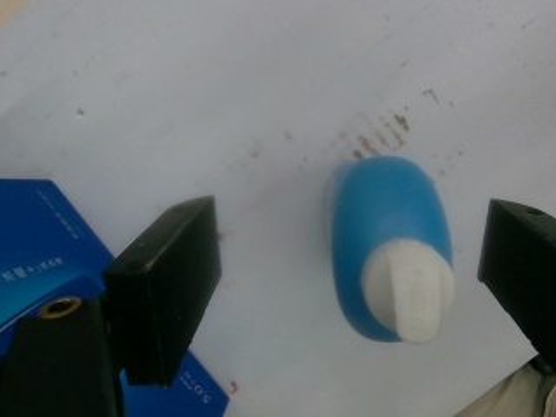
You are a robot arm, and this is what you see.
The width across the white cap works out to 33 millimeters.
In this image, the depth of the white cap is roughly 130 millimeters.
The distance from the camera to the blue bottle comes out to 142 millimeters.
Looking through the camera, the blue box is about 238 millimeters away.
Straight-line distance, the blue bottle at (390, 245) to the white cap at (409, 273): 15 millimeters.
